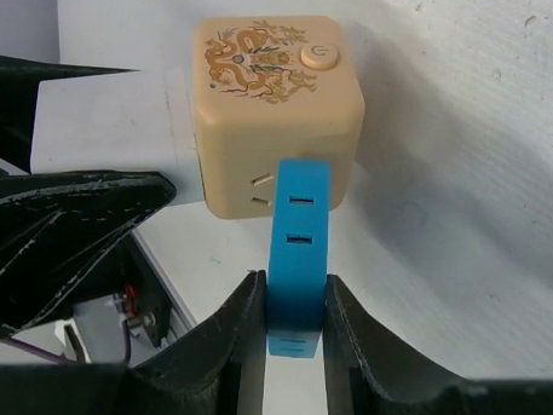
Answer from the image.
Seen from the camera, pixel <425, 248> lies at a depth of 19.6 cm.
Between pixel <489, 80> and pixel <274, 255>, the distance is 9.7 cm.
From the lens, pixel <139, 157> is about 16.6 cm away.
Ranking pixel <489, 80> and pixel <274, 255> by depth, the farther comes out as pixel <489, 80>.
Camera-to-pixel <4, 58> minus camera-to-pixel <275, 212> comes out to 5.4 cm.
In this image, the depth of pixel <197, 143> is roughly 16.4 cm.
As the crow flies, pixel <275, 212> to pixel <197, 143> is 4.3 cm.
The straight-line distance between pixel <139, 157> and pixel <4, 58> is 7.9 cm.
